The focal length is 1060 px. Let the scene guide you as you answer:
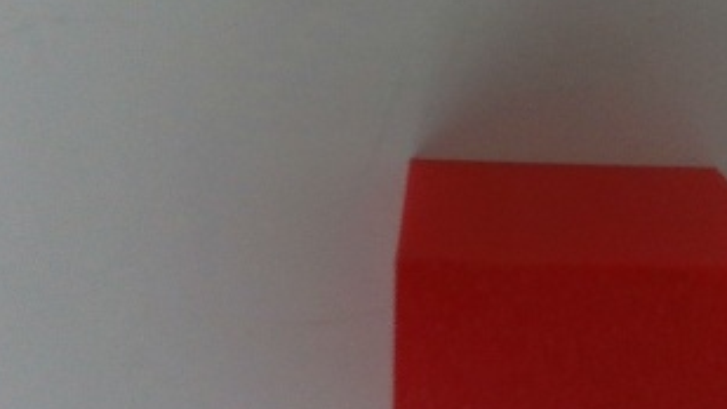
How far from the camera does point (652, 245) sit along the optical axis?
0.119 meters

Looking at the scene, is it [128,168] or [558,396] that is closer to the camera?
[558,396]

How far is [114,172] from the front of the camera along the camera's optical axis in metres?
0.164

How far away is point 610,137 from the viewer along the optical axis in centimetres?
15.7

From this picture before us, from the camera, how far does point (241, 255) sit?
16.6cm

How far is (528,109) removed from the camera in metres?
0.157

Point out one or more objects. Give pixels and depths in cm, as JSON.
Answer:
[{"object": "red cube", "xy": [598, 398], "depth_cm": 11.5}]

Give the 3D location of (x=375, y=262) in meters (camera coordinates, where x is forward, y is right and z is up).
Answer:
(0.165, 0.002, -0.009)

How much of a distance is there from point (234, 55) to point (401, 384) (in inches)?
2.48

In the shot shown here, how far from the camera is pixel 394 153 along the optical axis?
0.160 m

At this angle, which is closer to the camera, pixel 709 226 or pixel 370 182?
pixel 709 226

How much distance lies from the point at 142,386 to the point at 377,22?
68 mm

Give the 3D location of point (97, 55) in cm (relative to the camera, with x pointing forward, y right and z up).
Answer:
(16.0, -3.8, 2.1)

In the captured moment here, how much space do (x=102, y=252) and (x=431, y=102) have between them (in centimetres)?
5.5

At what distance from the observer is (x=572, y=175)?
152mm

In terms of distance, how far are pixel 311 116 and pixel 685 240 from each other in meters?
0.062

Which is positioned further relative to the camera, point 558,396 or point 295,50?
point 295,50

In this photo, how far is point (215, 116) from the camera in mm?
161
